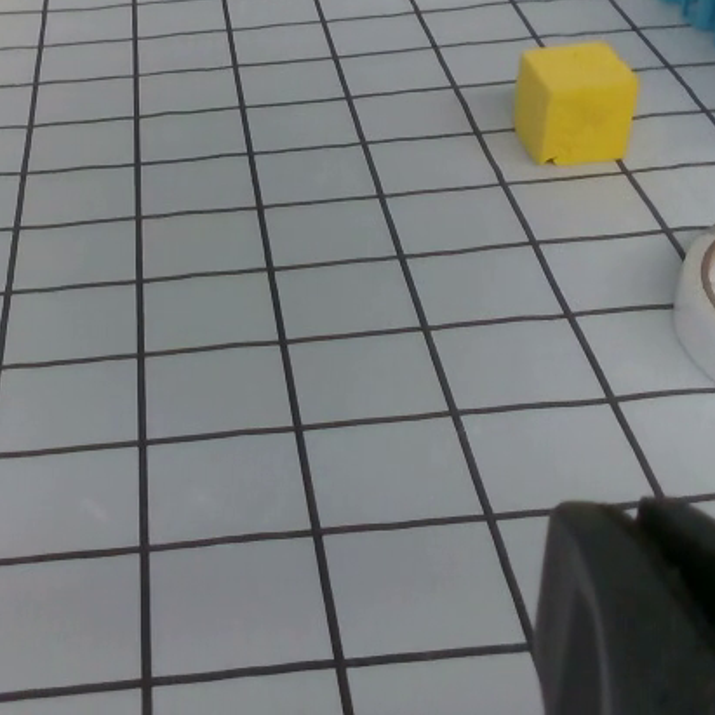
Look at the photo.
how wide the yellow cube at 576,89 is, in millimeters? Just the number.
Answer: 50
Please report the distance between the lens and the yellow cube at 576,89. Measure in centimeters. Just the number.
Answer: 44.2
